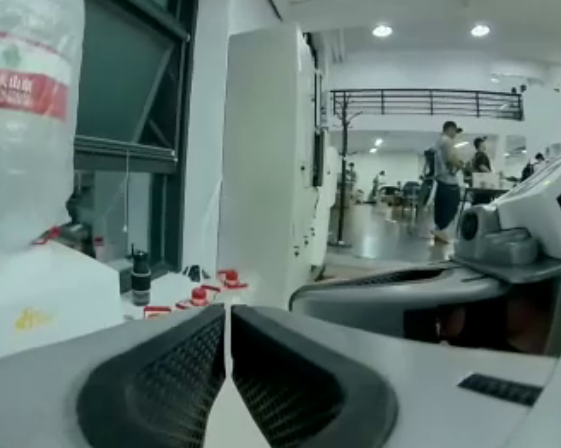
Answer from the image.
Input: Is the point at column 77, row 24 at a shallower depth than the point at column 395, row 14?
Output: yes
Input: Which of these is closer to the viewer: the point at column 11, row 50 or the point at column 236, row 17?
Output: the point at column 11, row 50
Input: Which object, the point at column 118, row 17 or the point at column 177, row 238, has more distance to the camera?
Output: the point at column 177, row 238
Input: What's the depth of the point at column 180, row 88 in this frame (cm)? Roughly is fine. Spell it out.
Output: one hundred thirty-two centimetres
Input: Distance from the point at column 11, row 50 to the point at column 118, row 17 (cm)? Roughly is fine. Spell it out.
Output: one hundred sixteen centimetres
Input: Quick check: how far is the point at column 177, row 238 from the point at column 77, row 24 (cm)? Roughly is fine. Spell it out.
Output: one hundred thirty-four centimetres
